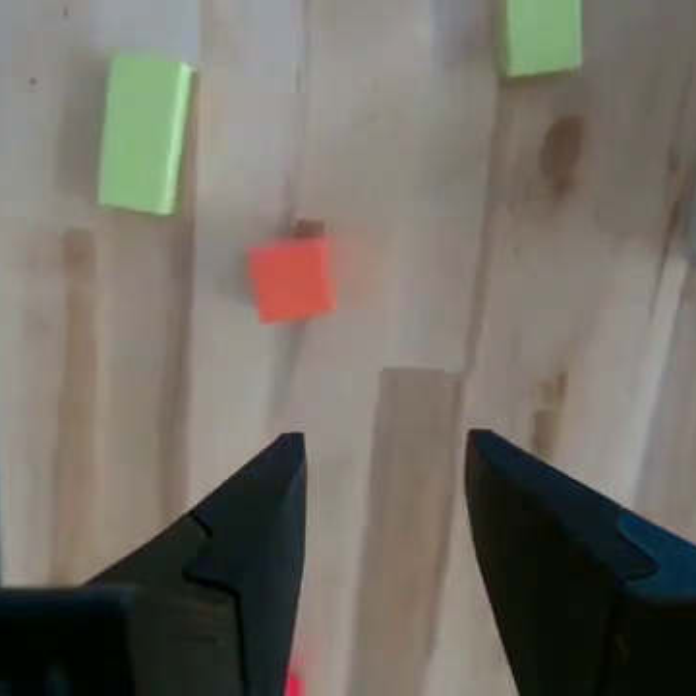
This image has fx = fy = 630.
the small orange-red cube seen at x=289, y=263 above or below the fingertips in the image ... above
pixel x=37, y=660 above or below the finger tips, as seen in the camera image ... below
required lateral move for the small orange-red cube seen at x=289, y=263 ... left
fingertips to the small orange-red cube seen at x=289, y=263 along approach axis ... 0.151 m
